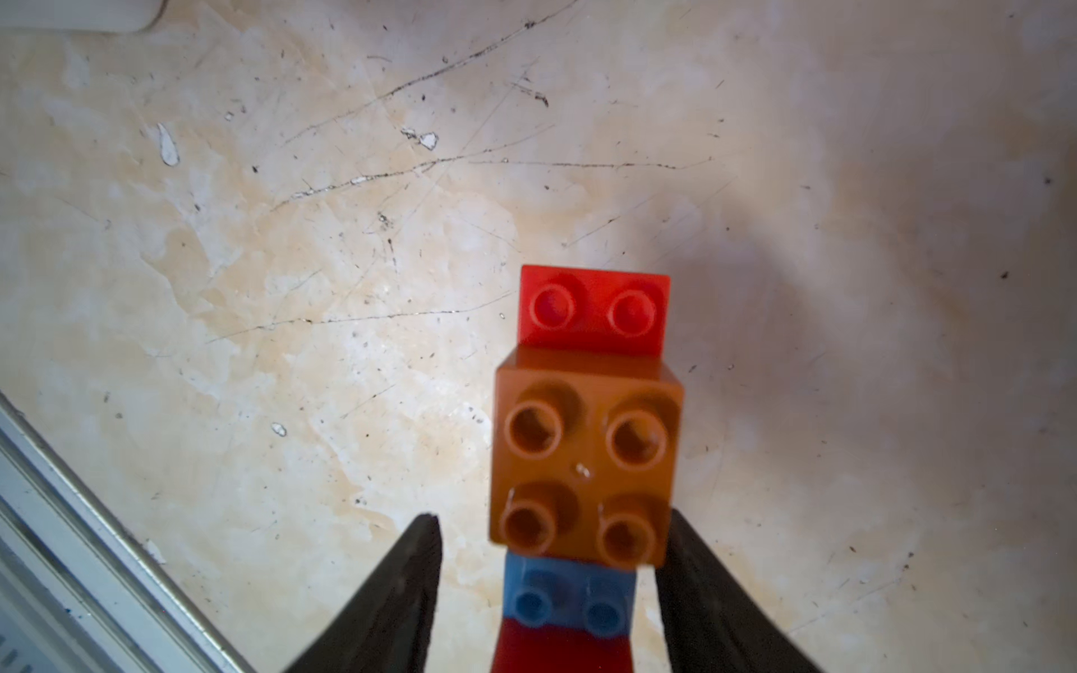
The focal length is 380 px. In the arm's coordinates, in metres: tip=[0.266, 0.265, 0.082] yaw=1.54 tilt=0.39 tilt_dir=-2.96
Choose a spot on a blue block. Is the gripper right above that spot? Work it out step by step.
Blue block: at (558, 592)
Going straight down, the gripper lands at: (543, 547)
Offset right in the picture ≈ 0.005 m
Offset up in the picture ≈ 0.001 m
Picture right, in the arm's axes = (cos(yaw), sin(yaw)) = (cos(1.54), sin(1.54)) = (0.031, 1.000)
Picture up, in the arm's axes = (-sin(yaw), cos(yaw)) = (-1.000, 0.031)
Move = offset right * picture right + offset up * picture up = 0.005 * (0.031, 1.000) + 0.001 * (-1.000, 0.031) = (-0.001, 0.005) m
Target = tip + move = (0.266, 0.265) + (-0.001, 0.005) = (0.265, 0.270) m
Distance to move = sqrt((-0.001)^2 + 0.005^2) = 0.005 m
Lined up (within 0.02 m)? 0.005 < 0.02, so yes
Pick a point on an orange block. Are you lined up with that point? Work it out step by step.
Orange block: at (585, 410)
Going straight down, the gripper lands at: (543, 547)
Offset right in the picture ≈ 0.010 m
Offset up in the picture ≈ 0.039 m
Picture right, in the arm's axes = (cos(yaw), sin(yaw)) = (cos(1.54), sin(1.54)) = (0.031, 1.000)
Picture up, in the arm's axes = (-sin(yaw), cos(yaw)) = (-1.000, 0.031)
Move = offset right * picture right + offset up * picture up = 0.010 * (0.031, 1.000) + 0.039 * (-1.000, 0.031) = (-0.039, 0.011) m
Target = tip + move = (0.266, 0.265) + (-0.039, 0.011) = (0.227, 0.276) m
Distance to move = sqrt((-0.039)^2 + 0.011^2) = 0.041 m
Lined up (within 0.02 m)? 0.041 >= 0.02, so no
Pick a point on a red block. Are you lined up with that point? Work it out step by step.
Red block: at (585, 309)
Going straight down, the gripper lands at: (543, 547)
Offset right in the picture ≈ 0.009 m
Offset up in the picture ≈ 0.056 m
Picture right, in the arm's axes = (cos(yaw), sin(yaw)) = (cos(1.54), sin(1.54)) = (0.031, 1.000)
Picture up, in the arm's axes = (-sin(yaw), cos(yaw)) = (-1.000, 0.031)
Move = offset right * picture right + offset up * picture up = 0.009 * (0.031, 1.000) + 0.056 * (-1.000, 0.031) = (-0.056, 0.011) m
Target = tip + move = (0.266, 0.265) + (-0.056, 0.011) = (0.210, 0.276) m
Distance to move = sqrt((-0.056)^2 + 0.011^2) = 0.057 m
Lined up (within 0.02 m)? 0.057 >= 0.02, so no
